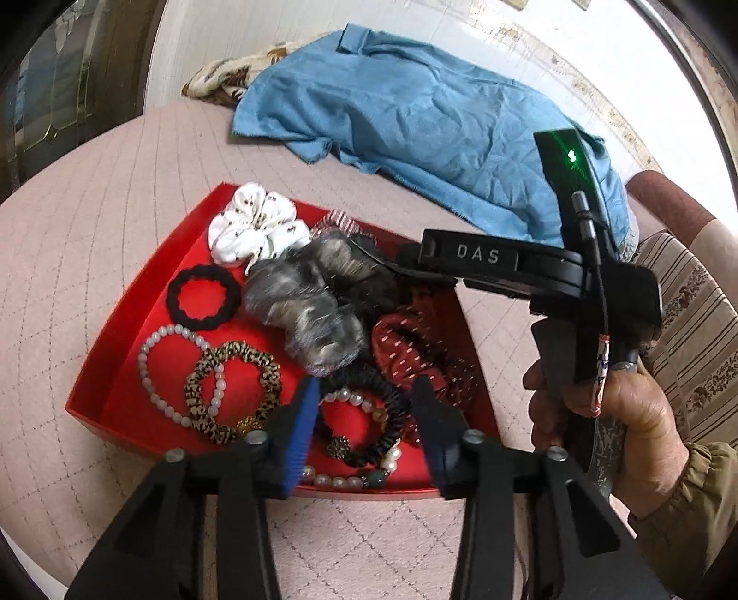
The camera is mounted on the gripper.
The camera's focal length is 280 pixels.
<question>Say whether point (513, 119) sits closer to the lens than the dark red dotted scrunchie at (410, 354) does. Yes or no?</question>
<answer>No</answer>
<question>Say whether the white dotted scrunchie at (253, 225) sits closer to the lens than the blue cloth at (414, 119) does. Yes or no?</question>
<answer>Yes</answer>
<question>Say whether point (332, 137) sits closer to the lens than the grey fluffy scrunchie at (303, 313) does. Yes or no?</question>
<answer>No</answer>
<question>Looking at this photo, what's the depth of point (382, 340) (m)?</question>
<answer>0.15 m</answer>
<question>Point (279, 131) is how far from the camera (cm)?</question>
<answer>42 cm</answer>
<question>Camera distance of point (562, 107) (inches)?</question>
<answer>22 in</answer>
